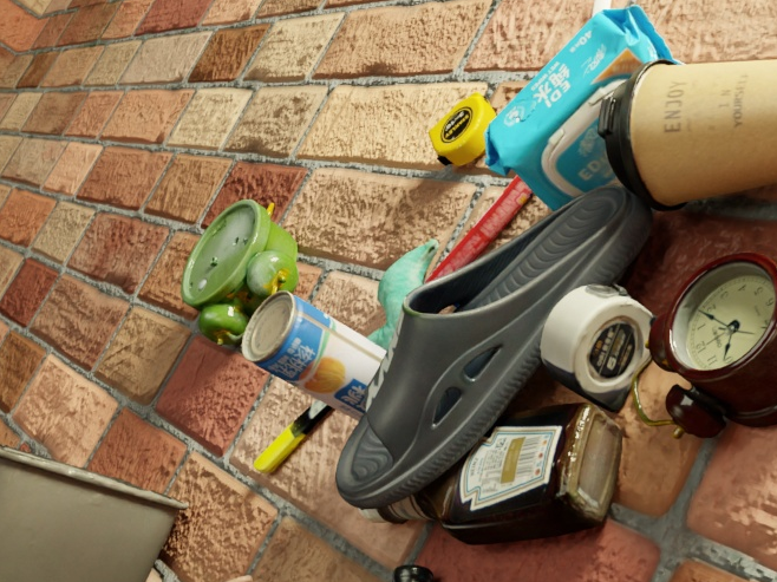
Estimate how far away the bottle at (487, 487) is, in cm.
67.0
